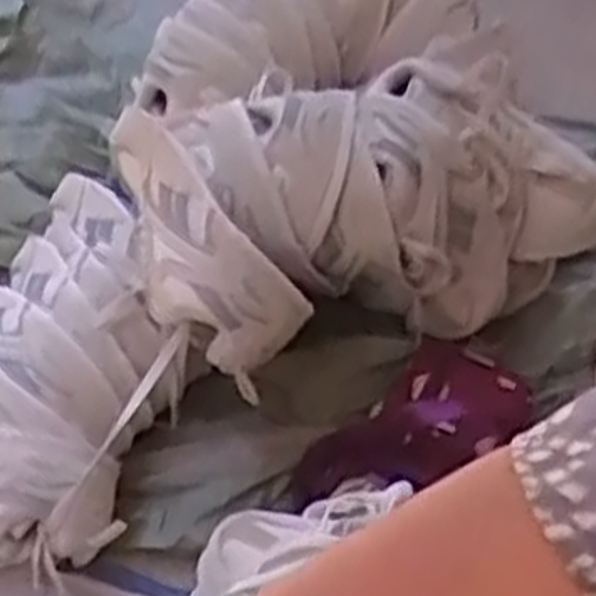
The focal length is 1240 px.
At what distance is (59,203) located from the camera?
1.12 m

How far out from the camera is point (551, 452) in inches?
12.15

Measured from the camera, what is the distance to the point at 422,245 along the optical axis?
98.4 cm

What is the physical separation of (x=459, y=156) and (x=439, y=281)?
4.12 inches

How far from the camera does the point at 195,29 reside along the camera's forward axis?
3.764ft

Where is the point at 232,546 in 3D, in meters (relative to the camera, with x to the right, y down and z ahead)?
(-0.041, 0.157, 0.774)

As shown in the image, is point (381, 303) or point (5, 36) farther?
point (5, 36)

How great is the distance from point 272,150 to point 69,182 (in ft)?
0.88

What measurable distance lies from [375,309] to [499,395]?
0.14 metres

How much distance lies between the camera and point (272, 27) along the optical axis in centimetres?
118.1

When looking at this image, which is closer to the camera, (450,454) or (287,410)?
(450,454)

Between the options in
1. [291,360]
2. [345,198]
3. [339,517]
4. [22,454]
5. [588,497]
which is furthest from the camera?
[291,360]

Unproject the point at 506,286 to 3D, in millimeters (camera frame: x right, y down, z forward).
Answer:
(177, -9, 1081)

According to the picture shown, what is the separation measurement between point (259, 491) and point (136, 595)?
13.2cm

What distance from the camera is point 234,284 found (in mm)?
874

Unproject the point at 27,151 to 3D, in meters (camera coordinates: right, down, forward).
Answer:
(-0.261, -0.142, 1.188)

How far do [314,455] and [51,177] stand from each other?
0.39 m

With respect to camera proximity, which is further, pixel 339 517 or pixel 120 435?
pixel 120 435

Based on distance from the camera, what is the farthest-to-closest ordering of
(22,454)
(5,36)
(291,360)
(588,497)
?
(5,36), (291,360), (22,454), (588,497)

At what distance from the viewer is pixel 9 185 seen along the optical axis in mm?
1171

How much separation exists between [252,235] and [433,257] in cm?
15.5

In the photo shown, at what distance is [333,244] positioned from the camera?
957mm

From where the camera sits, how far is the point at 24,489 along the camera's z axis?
83.3 cm
